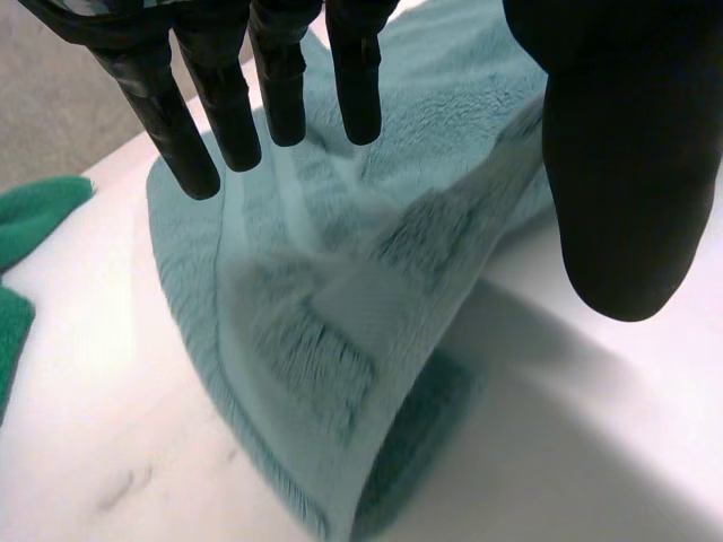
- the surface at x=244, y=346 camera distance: 0.194 metres
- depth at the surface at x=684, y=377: 0.133 metres
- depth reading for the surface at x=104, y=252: 0.352 metres
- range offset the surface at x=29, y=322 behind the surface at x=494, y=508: 0.185 metres
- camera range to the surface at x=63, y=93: 0.563 metres
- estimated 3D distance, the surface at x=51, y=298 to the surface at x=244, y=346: 0.231 metres
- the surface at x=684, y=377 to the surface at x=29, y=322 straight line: 0.379 metres
